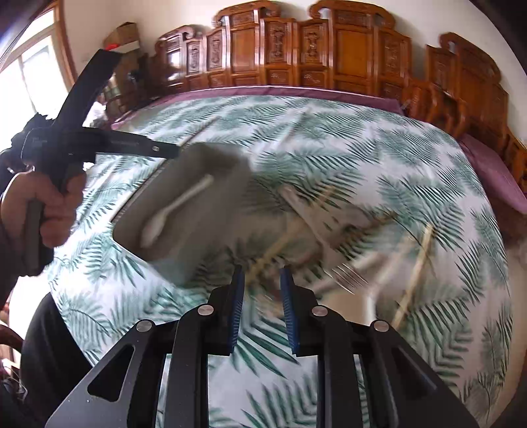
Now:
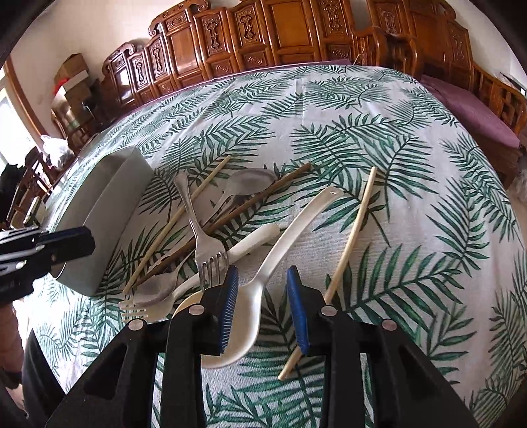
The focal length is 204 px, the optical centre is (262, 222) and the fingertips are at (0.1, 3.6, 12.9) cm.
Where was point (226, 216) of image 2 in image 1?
[341, 239]
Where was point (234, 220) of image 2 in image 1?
[345, 243]
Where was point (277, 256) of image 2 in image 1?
[381, 274]
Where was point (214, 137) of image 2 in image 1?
[311, 162]
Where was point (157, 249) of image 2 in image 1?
[277, 253]
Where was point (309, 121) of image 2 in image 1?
[388, 173]
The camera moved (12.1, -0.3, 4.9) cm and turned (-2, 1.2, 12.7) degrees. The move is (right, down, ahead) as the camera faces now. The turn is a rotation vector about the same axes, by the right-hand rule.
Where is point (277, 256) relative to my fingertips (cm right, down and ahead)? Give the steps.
Match in image 1: (381, 274)
Lens distortion: too large to triangulate
Depth by eye: about 13.9 cm
Right of the camera = (x - centre x) * depth / focal length = (277 - 262) * 13.9 / 204 = 1.0 cm
Down from the camera = (y - centre y) * depth / focal length = (256 - 222) * 13.9 / 204 = 2.3 cm
From the fingertips = (right, down, depth) - fingertips = (1.0, 2.3, 13.9) - (0.1, 3.6, 12.9) = (0.9, -1.3, 1.0) cm
Between the fingers? maybe
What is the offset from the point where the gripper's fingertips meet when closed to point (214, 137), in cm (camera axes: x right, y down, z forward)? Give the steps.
Match in image 1: (311, 162)
Lens distortion: too large to triangulate
Depth by eye: about 27.5 cm
Right of the camera: about -7.1 cm
Down from the camera: about -12.4 cm
From the fingertips = (right, down, depth) - fingertips = (-7.1, -12.4, 27.5) - (0.1, 3.6, 12.9) = (-7.2, -16.0, 14.6) cm
Between the fingers? no
